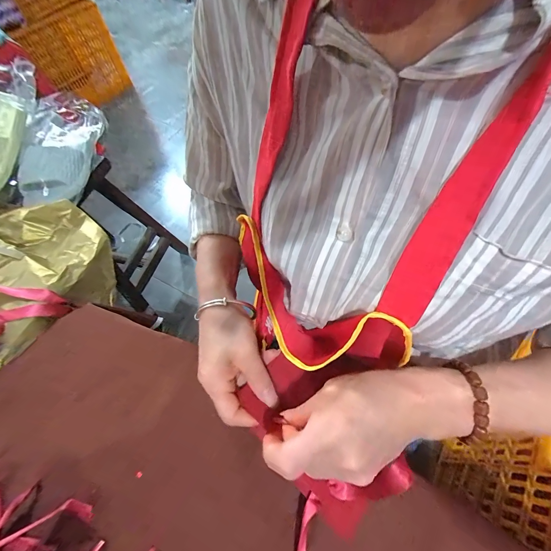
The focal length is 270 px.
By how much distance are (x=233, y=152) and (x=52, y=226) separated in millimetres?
450

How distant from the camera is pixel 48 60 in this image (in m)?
1.49

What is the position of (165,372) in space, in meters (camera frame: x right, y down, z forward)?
(-0.125, 0.111, 0.314)

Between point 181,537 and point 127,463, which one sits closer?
point 181,537

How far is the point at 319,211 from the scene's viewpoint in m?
0.19

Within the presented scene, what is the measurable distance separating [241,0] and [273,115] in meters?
0.07

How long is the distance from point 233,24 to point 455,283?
21.6cm

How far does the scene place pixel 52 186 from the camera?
0.54 metres

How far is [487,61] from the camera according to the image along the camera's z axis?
111 millimetres

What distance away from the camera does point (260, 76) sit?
18.5 centimetres

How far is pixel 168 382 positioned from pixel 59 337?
0.15 metres

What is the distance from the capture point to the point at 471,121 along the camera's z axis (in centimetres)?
13.1

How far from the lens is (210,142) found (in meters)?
0.28

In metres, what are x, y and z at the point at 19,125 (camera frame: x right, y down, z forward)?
(-0.534, -0.313, 0.574)

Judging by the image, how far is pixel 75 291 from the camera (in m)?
0.43

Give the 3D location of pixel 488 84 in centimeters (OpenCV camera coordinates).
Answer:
(9.4, -8.4, 12.2)

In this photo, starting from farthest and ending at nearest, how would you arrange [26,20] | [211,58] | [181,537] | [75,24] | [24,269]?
[75,24] > [26,20] > [24,269] > [181,537] > [211,58]

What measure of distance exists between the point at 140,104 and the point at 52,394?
7.795 feet

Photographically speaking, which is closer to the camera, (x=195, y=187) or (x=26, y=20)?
(x=195, y=187)

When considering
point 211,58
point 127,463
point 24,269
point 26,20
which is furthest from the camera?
point 26,20

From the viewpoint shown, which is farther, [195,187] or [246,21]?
[195,187]

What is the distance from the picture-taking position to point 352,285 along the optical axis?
19.5 centimetres

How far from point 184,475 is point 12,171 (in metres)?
0.64
